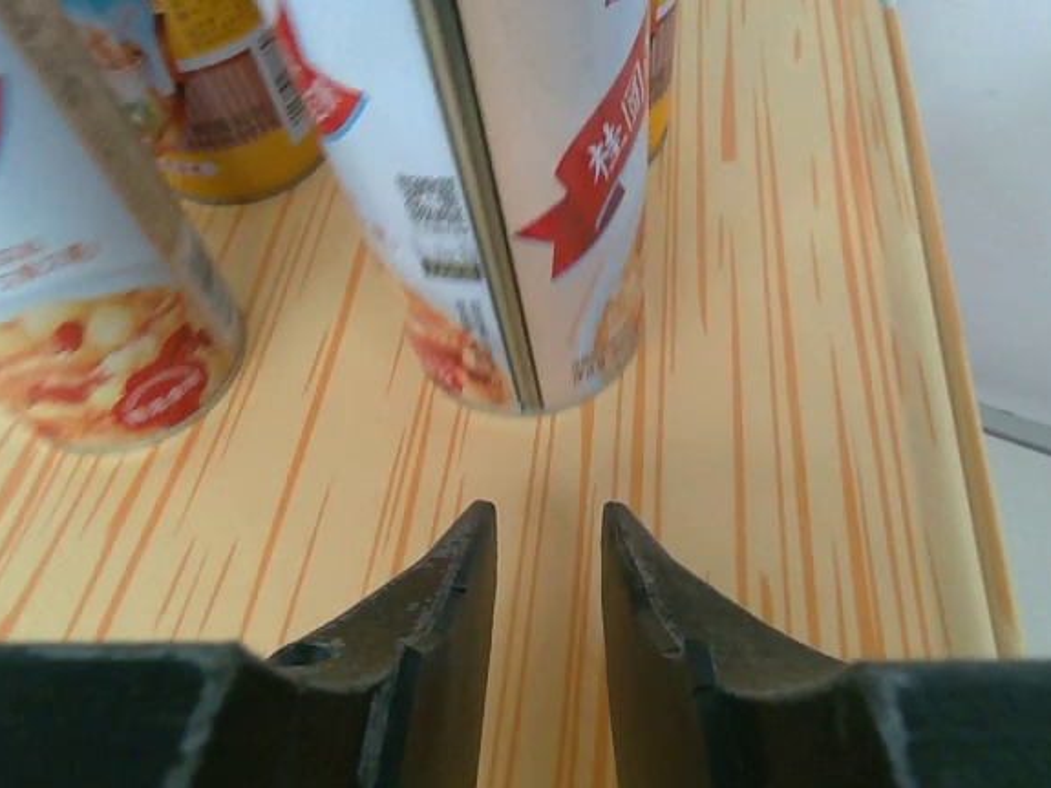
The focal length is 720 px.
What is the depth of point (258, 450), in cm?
18.4
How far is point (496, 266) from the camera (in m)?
0.136
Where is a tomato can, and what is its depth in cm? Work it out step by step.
Position in the image: (105, 337)
Edge pixels: (105, 85), (105, 450)
Apparent size = 450 - 85 = 365 px
True size: about 8.7 cm
Depth = focal length * true size / apparent size = 720 * 8.7 / 365 = 17.2 cm
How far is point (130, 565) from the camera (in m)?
0.168
